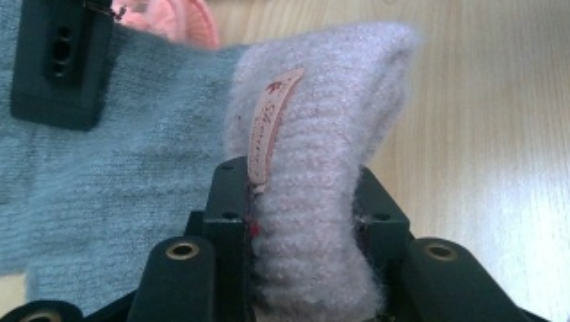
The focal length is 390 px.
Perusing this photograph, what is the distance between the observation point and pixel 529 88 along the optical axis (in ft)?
0.770

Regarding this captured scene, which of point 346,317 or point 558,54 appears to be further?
point 558,54

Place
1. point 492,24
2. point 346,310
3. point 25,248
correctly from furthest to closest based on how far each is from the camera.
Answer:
point 492,24
point 25,248
point 346,310

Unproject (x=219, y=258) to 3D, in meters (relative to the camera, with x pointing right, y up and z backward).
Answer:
(-0.013, -0.019, -0.073)

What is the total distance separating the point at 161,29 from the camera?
0.893ft

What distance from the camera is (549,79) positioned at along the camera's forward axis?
0.234 metres

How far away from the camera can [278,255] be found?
0.273 ft

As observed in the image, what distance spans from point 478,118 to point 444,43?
2.40 inches

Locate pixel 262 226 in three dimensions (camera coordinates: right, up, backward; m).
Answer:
(-0.005, -0.015, -0.088)

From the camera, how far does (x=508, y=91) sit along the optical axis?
237 millimetres

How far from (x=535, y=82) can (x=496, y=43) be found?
0.036 metres

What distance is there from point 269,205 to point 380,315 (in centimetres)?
3.3

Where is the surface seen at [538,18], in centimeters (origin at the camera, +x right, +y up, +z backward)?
(15.6, 8.8, -25.5)

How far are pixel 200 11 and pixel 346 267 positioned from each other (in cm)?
28.2

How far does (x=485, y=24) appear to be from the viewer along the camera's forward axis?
0.263 meters

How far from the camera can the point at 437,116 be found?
9.47 inches

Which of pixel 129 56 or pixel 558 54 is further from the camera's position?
pixel 558 54

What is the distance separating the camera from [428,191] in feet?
0.723

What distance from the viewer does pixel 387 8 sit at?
0.956 feet

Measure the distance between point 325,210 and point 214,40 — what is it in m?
0.255

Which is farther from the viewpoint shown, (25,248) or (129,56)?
(129,56)

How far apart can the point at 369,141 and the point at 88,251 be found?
0.286 feet

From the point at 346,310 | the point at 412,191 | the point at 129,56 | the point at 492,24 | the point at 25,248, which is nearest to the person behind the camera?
the point at 346,310
